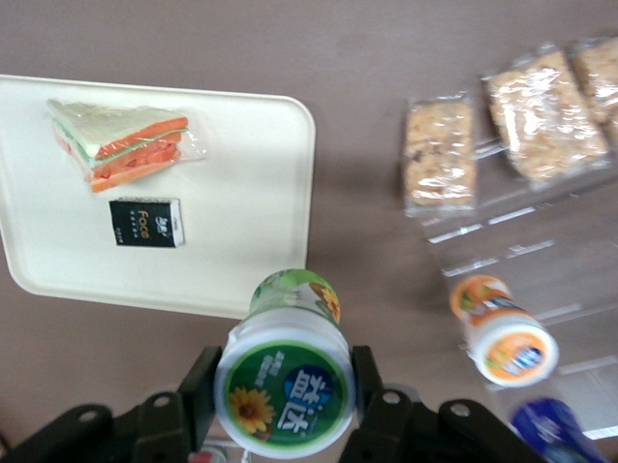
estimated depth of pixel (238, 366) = 13 centimeters
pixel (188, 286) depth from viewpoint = 47 centimeters
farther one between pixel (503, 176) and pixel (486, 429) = Pixel (503, 176)
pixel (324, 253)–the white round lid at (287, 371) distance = 31 centimeters
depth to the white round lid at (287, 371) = 13 centimeters
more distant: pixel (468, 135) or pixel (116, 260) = Pixel (116, 260)
